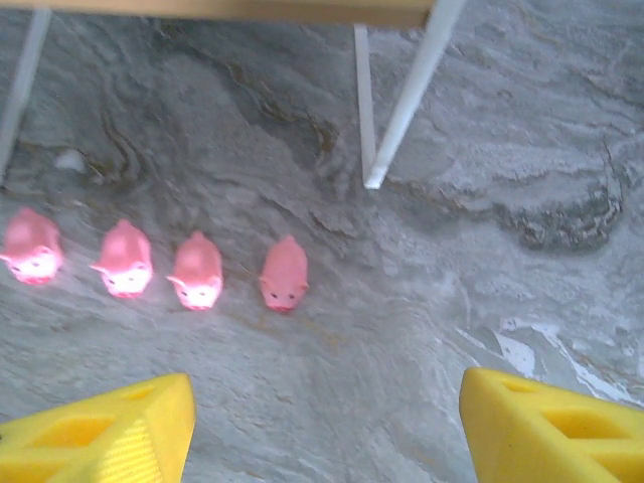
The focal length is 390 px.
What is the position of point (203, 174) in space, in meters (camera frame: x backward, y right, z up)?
(-0.306, -0.093, 0.053)

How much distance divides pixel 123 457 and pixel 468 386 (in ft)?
0.232

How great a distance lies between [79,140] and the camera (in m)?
0.306

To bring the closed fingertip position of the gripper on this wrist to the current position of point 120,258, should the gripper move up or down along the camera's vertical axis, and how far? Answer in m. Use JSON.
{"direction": "up", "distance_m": 0.025}

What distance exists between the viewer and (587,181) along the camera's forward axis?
33.9 centimetres

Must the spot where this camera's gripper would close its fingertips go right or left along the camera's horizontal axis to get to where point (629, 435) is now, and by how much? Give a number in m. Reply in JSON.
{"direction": "right", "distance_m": 0.048}

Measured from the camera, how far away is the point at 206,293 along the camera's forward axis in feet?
0.840

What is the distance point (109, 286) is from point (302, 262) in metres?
0.126

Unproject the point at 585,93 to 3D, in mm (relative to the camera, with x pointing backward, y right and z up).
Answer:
(-374, 252, 143)

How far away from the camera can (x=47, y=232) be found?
25.9 cm

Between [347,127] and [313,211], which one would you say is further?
[347,127]

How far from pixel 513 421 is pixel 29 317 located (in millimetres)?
298

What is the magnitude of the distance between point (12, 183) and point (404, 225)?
29.6cm

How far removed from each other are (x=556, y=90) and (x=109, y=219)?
410 mm

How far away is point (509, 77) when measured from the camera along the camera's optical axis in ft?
1.217

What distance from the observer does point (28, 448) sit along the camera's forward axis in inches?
2.43

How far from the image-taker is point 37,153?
11.76 inches

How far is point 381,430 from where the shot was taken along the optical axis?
10.09 inches

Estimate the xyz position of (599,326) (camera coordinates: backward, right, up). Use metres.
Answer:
(-0.295, 0.209, -0.064)

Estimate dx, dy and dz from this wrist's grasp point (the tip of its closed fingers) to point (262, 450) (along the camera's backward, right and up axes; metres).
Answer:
(-0.152, -0.040, -0.096)

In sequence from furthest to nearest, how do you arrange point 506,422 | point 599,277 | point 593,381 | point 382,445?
point 599,277
point 593,381
point 382,445
point 506,422

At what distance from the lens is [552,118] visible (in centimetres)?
35.9

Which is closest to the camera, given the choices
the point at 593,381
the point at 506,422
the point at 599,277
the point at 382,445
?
the point at 506,422

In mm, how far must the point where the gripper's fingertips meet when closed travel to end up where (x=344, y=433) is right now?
184

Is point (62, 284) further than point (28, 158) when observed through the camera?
No

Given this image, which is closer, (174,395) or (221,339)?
(174,395)

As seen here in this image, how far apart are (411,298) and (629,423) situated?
225 mm
